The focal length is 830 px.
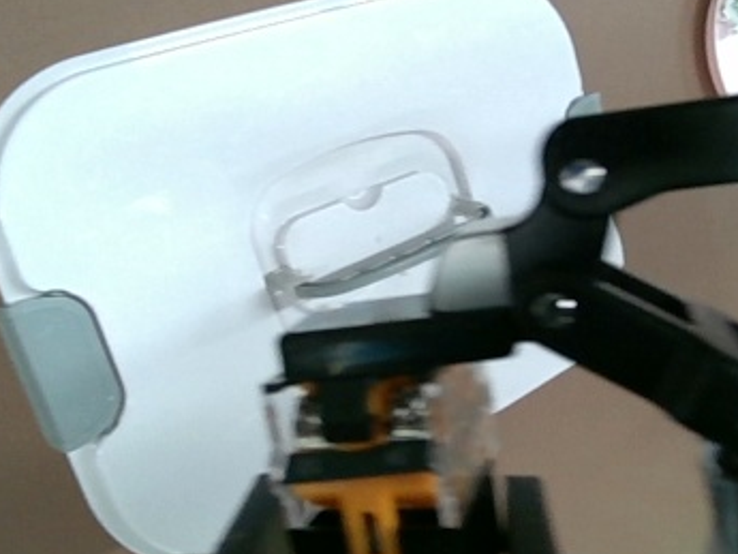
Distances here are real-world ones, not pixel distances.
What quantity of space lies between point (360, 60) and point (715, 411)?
0.328 metres

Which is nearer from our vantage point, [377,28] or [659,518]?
[377,28]

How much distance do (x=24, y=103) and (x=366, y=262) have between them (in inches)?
6.49

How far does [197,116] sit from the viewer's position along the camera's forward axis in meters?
0.370

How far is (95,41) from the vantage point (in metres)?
0.492

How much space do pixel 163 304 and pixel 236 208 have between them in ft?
0.175

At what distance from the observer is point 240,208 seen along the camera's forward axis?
1.256 feet

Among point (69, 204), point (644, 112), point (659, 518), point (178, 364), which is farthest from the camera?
point (659, 518)

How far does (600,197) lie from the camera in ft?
0.384

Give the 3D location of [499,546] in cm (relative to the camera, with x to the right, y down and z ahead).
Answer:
(2.1, 4.4, 13.5)

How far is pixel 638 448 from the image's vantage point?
2.386ft

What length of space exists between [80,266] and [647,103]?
527mm

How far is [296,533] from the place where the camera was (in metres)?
0.128

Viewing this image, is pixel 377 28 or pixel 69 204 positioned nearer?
pixel 69 204

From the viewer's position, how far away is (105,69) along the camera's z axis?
0.351 meters

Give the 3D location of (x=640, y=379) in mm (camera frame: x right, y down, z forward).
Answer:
(38, 14, 112)

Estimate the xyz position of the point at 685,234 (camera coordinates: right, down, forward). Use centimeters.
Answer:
(29.1, -3.9, 73.8)

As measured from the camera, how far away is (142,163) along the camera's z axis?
0.360m

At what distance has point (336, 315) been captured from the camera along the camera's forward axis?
5.52 inches

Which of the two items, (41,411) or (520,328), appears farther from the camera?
(41,411)

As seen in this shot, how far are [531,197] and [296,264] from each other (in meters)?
0.145

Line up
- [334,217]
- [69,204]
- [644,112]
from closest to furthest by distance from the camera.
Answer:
[644,112] < [69,204] < [334,217]

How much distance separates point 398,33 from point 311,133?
71 millimetres
